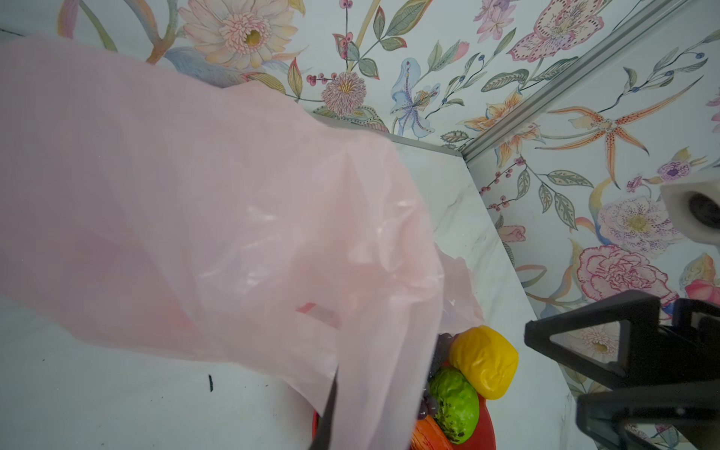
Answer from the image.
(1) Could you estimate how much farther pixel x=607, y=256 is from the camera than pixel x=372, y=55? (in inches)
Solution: 4
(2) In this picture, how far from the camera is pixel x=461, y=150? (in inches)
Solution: 30
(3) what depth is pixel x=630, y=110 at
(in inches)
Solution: 20
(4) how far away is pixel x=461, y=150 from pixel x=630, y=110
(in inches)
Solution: 14
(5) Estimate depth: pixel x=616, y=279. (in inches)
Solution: 21
